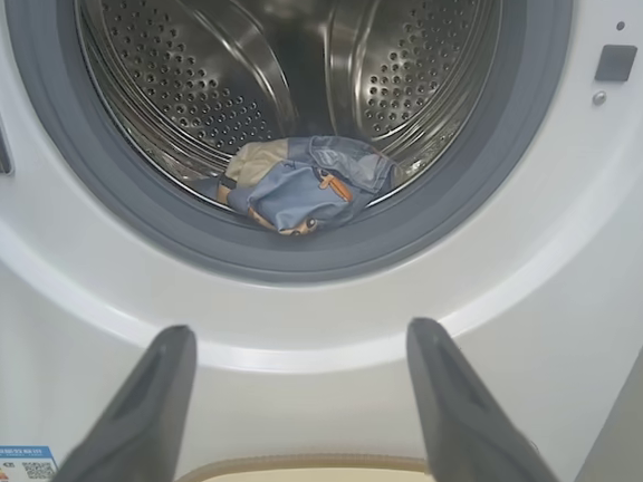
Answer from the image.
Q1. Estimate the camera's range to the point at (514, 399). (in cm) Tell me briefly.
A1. Looking through the camera, the point at (514, 399) is about 47.8cm away.

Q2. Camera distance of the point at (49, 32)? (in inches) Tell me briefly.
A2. In camera coordinates, the point at (49, 32) has a depth of 12.8in.

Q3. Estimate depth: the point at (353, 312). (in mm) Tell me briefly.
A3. The point at (353, 312) lies at roughly 440mm from the camera.

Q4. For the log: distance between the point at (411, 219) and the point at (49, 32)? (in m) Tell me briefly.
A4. The distance from the point at (411, 219) to the point at (49, 32) is 0.262m.

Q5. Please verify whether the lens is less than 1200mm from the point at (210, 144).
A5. yes

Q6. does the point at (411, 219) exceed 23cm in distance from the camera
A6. yes

